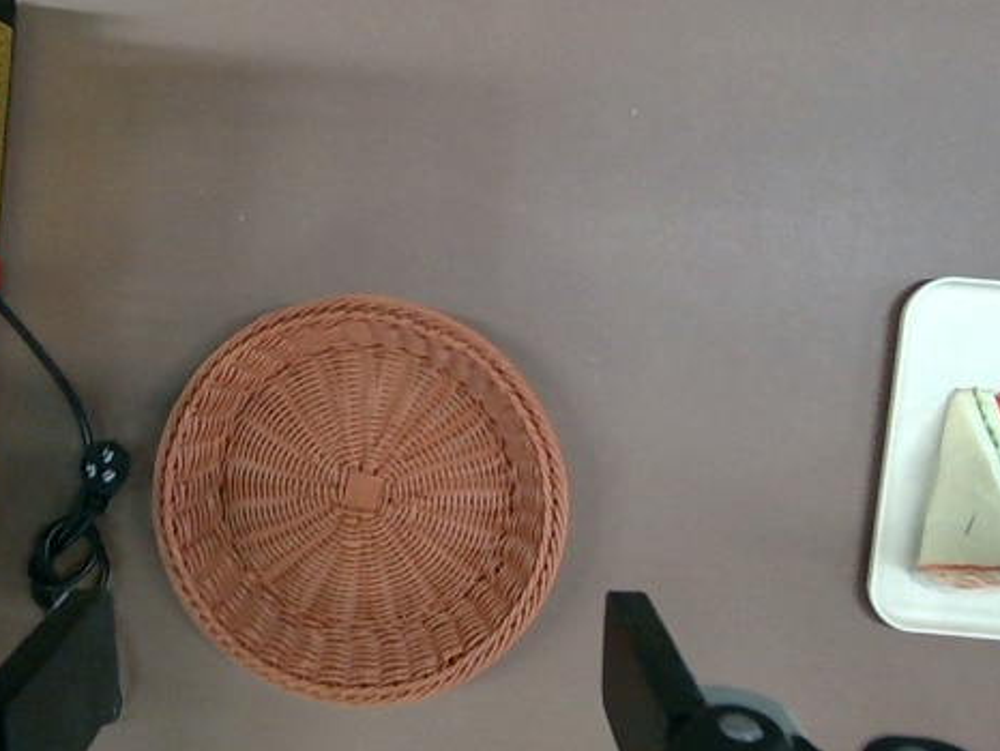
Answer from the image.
- Is the horizontal gap from the sandwich to the right edge bigger than half the image width?
- No.
- Pulling the sandwich toward the side edge of the photo it's closest to: left or right?
- Right.
